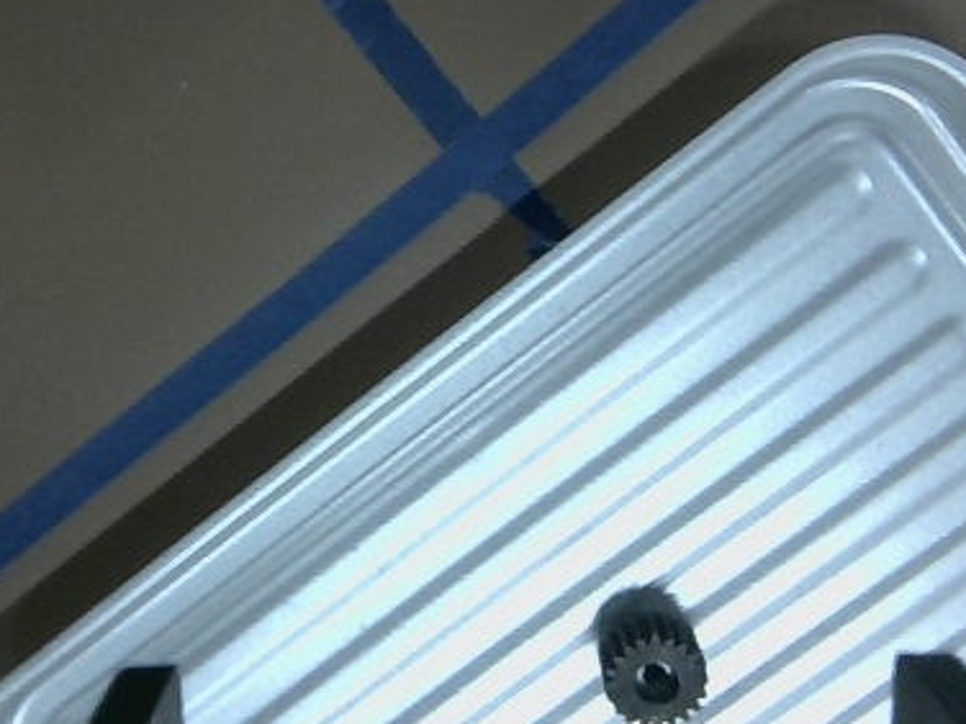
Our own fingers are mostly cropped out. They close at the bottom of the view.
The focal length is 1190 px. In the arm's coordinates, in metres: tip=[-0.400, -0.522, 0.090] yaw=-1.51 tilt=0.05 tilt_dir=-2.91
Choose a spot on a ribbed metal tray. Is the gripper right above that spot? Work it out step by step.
Ribbed metal tray: at (843, 388)
Where the gripper would land: (498, 485)
Error right in the image ≈ 0.071 m
Error up in the image ≈ 0.020 m
Image right, in the arm's axes = (cos(yaw), sin(yaw)) = (cos(-1.51), sin(-1.51)) = (0.061, -0.998)
Image up, in the arm's axes = (-sin(yaw), cos(yaw)) = (0.998, 0.061)
Move = error right × image right + error up × image up = 0.071 × (0.061, -0.998) + 0.020 × (0.998, 0.061) = (0.024, -0.070) m
Target = tip + move = (-0.400, -0.522) + (0.024, -0.070) = (-0.376, -0.592) m
Length of the move = √(0.024² + (-0.070)²) = 0.074 m
Lined up (within 0.02 m)? 0.074 ≥ 0.02, so no
